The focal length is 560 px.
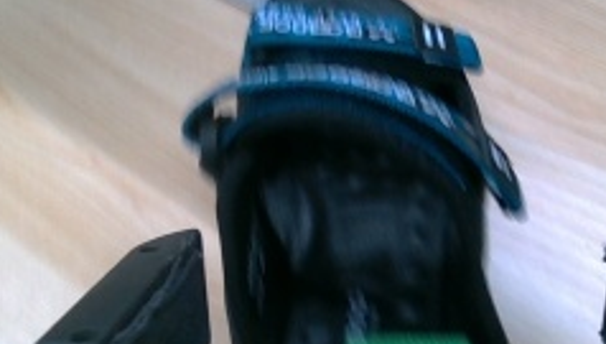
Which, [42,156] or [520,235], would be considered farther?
[42,156]

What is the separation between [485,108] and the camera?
8.49 inches

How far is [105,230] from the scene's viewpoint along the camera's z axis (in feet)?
0.669

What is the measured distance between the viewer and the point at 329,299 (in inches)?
4.86

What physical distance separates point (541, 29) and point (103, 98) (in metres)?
0.185

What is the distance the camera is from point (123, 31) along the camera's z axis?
0.252 meters

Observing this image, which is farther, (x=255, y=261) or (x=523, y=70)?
(x=523, y=70)

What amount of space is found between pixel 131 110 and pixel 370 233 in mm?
139

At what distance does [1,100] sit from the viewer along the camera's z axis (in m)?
0.239

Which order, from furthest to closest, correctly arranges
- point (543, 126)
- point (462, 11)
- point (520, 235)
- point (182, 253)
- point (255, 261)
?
point (462, 11) > point (543, 126) > point (520, 235) > point (255, 261) > point (182, 253)

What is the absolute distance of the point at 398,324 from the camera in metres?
0.119

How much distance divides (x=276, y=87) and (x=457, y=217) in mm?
52

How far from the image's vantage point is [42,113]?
0.234 meters

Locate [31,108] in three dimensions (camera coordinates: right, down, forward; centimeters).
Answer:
(-10.8, -2.5, 23.6)

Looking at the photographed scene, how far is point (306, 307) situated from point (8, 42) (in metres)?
0.201

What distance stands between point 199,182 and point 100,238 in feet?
0.130

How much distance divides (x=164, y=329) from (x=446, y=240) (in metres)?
0.071

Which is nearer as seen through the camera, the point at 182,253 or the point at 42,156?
the point at 182,253

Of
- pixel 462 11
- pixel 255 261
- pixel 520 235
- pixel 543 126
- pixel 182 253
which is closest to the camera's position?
pixel 182 253

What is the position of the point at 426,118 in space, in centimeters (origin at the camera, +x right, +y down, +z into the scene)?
(2.9, -1.2, 12.6)

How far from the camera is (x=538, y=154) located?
0.203m

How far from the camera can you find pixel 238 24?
9.79 inches

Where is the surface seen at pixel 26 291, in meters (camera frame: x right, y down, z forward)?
(-0.094, 0.041, 0.195)
